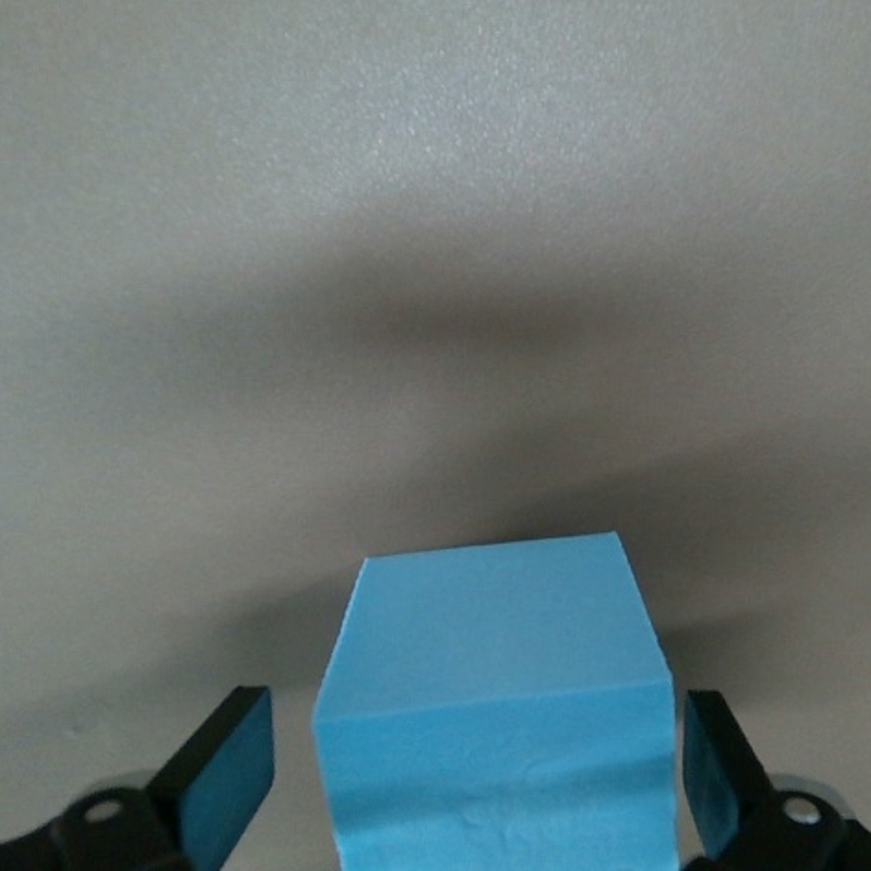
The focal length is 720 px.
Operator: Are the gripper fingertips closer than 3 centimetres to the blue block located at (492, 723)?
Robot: no
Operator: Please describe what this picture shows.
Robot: The picture shows a light blue block situated between two black gripper fingers with blue inner pads, above a plain greyish surface.
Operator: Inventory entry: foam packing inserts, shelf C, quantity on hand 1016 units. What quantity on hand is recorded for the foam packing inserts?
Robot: 1016 units
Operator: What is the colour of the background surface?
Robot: Greyish beige
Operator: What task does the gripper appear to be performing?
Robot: The gripper appears to be positioned to grasp or release an object located between its fingers.
